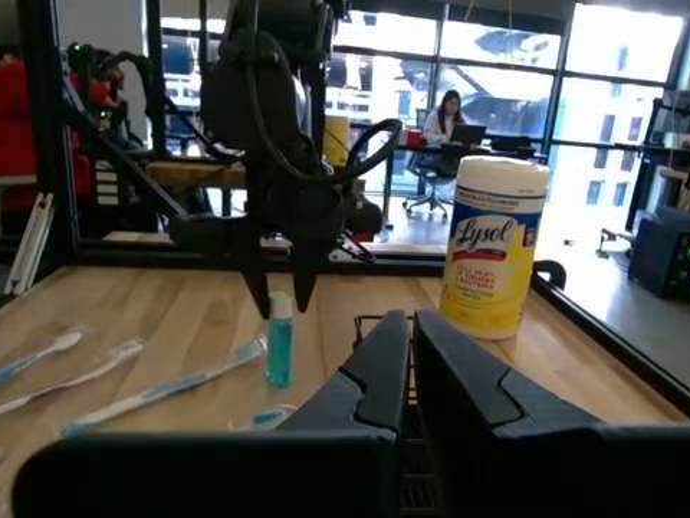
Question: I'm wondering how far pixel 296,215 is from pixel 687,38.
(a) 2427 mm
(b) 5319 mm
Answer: (b) 5319 mm

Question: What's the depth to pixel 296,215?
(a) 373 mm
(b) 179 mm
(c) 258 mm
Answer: (a) 373 mm

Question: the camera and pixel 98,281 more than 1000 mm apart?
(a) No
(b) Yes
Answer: (a) No

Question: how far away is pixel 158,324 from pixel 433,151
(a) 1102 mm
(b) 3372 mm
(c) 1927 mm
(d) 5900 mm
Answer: (b) 3372 mm

